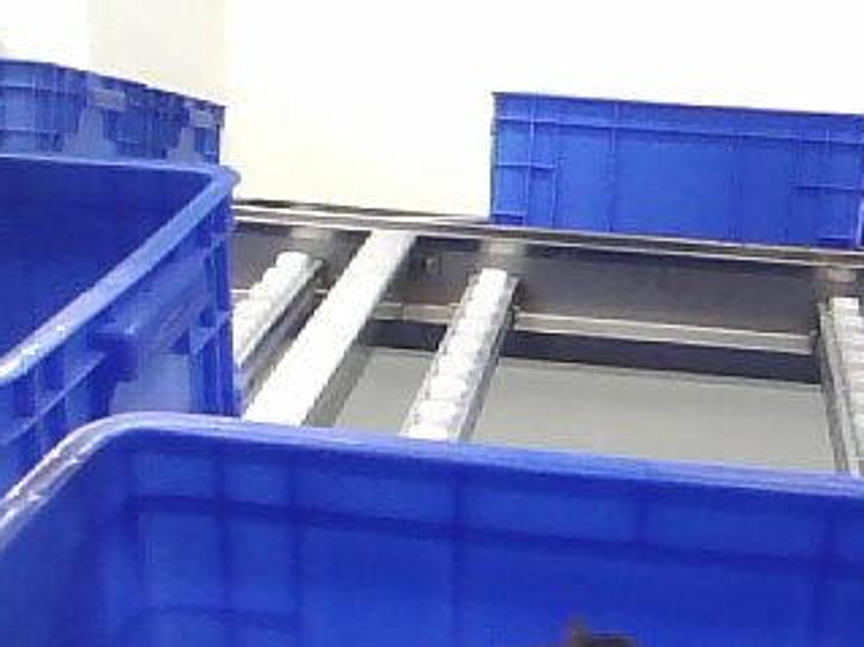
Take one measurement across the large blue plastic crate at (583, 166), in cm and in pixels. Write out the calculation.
Actual size: about 39.7 cm
Edges: (494, 158), (862, 182)
Size in the image = sqrt((862 - 494)^2 + (182 - 158)^2) = 369 px
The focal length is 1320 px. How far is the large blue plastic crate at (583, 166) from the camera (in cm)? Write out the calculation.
Distance from the camera = focal length * actual size / size in the image = 1320 * 39.7 / 369 = 142.0 cm
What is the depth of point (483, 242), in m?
1.124
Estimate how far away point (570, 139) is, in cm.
143.6
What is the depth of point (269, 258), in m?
1.150
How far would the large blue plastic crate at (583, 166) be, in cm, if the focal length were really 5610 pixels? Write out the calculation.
Distance from the camera = focal length * actual size / size in the image = 5610 * 39.7 / 369 = 603.6 cm
